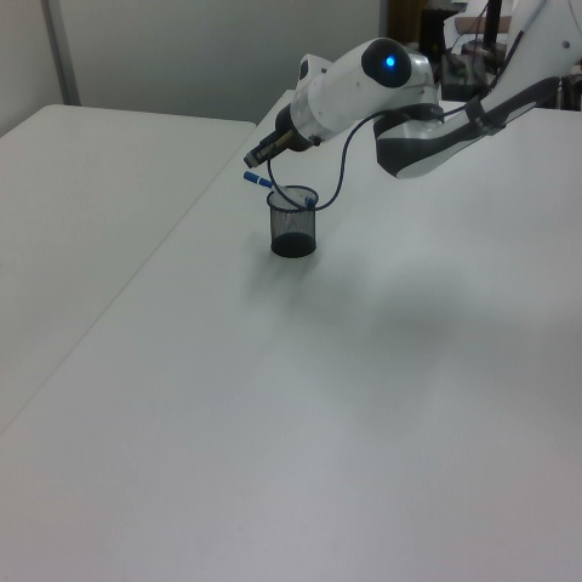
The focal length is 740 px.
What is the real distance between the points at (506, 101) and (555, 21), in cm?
10.8
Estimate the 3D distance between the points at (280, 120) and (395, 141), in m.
0.191
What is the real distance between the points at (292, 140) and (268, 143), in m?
0.052
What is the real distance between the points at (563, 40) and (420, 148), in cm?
21.7
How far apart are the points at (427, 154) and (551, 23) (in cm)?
22.1
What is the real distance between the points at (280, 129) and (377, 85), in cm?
20.8
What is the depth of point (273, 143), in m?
1.161
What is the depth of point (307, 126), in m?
1.078
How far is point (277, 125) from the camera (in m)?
1.140
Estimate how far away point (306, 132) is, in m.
1.090
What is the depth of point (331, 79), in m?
1.006
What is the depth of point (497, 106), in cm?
95.2
